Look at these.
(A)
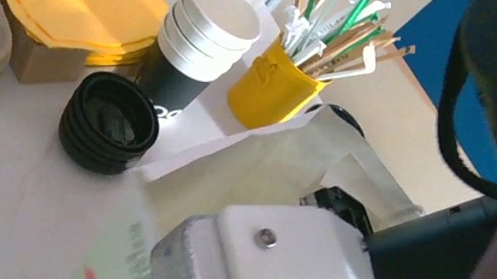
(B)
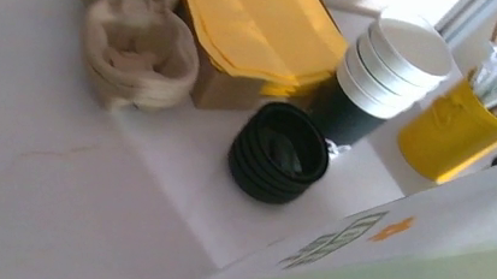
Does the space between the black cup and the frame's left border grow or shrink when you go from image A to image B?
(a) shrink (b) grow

b

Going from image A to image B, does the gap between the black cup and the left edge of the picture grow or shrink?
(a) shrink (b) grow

b

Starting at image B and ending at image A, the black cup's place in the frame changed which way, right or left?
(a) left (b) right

a

